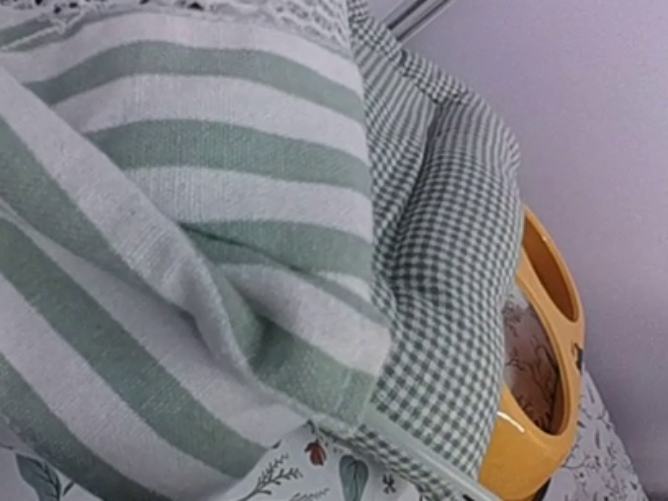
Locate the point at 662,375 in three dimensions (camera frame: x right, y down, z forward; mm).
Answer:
(404, 145, 592)

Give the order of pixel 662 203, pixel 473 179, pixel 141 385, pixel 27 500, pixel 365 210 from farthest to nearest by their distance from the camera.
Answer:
1. pixel 662 203
2. pixel 473 179
3. pixel 27 500
4. pixel 365 210
5. pixel 141 385

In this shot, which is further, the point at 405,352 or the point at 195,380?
the point at 405,352

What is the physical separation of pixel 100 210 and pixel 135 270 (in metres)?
0.010

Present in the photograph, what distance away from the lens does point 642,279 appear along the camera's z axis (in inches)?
23.41

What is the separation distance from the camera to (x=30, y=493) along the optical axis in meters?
0.140

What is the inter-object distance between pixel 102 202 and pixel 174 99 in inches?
0.89

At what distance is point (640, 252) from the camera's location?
23.33 inches

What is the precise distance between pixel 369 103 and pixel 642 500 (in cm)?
56.6

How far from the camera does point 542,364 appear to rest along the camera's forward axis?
424 millimetres

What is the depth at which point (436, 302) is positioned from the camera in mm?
251

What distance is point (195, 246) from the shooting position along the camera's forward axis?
0.265ft

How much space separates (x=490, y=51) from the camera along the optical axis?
655mm

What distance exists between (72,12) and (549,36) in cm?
64.0

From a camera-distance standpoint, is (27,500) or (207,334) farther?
(27,500)

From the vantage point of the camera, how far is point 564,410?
14.84 inches

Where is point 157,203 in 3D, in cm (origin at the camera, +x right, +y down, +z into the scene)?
(-2.7, -0.8, 8.4)

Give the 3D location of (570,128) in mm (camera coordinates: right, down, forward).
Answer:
(282, -149, 618)

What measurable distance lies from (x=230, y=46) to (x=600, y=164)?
61.1cm

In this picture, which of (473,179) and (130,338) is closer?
(130,338)

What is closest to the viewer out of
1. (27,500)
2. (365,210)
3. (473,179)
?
(365,210)

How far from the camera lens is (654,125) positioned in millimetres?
564

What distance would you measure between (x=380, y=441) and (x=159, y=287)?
6.22 inches
